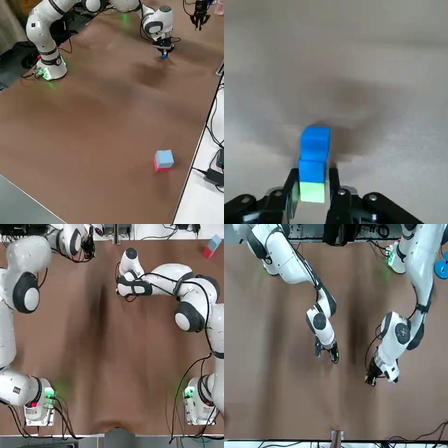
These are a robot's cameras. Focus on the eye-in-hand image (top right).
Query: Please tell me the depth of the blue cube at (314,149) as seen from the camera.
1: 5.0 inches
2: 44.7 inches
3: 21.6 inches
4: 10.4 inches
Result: 1
